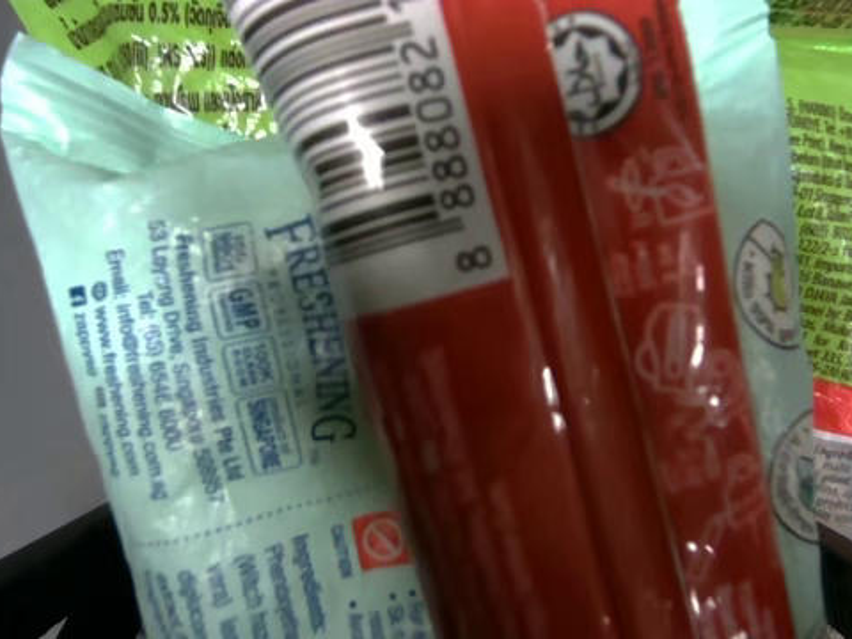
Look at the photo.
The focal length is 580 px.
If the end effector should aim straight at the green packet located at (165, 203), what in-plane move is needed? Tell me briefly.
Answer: You'd go 2.6cm left and 5.8cm up.
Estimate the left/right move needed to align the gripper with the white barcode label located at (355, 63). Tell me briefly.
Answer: 0.7cm left.
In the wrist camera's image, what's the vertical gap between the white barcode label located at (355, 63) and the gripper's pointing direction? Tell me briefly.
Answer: Offset is 7.0cm up.
